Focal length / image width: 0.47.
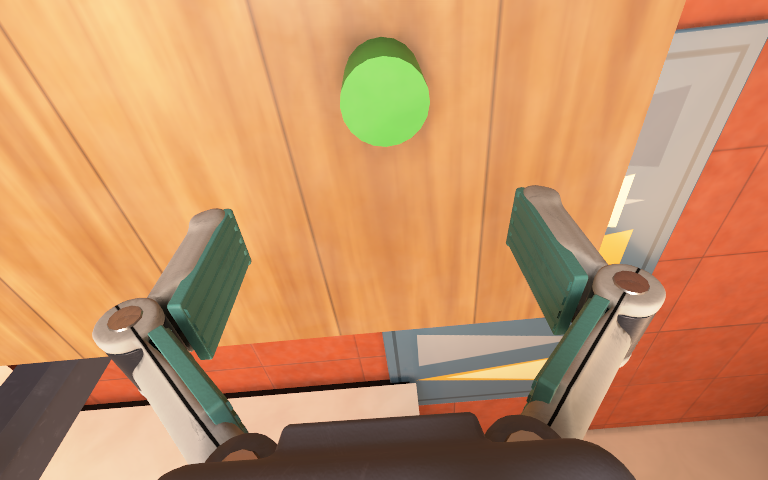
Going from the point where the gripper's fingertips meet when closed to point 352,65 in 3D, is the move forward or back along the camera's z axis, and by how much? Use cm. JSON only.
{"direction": "forward", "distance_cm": 6.2}

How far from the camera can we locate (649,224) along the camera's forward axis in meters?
1.27

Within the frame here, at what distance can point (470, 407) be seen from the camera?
6.759ft

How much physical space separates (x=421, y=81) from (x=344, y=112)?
0.04m

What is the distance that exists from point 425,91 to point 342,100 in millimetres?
44

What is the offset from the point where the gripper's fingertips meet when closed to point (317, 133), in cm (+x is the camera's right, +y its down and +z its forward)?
(-4.2, -6.7, 12.0)

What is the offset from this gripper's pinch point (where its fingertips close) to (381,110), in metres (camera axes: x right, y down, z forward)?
(0.001, -0.064, 0.066)

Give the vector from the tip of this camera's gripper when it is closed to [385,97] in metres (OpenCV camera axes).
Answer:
(0.004, -0.069, 0.062)

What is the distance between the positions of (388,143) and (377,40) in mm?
59

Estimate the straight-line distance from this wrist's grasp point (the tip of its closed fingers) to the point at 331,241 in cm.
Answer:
18.5

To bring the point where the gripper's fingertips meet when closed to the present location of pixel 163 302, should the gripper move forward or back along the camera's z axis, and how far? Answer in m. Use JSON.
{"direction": "back", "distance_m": 0.037}

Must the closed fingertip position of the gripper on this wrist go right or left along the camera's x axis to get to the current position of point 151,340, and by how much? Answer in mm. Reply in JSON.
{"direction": "left", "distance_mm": 53}

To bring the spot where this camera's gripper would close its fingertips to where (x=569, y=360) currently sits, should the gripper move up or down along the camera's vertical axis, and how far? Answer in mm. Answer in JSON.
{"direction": "down", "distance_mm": 30}

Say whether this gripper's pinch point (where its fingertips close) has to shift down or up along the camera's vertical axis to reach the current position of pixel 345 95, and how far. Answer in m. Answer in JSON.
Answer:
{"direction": "up", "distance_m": 0.070}

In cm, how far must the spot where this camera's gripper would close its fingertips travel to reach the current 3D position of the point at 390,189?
15.3

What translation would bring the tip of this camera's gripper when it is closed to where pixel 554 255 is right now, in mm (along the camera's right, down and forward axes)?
(50, 10, -33)

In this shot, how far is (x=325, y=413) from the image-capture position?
1.70m

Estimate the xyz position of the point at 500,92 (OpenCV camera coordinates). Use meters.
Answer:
(0.075, -0.095, 0.243)

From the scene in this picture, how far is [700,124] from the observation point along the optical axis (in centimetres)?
104.8

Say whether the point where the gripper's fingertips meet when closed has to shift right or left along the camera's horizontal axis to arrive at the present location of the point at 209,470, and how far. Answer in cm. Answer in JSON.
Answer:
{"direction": "left", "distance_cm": 2.2}
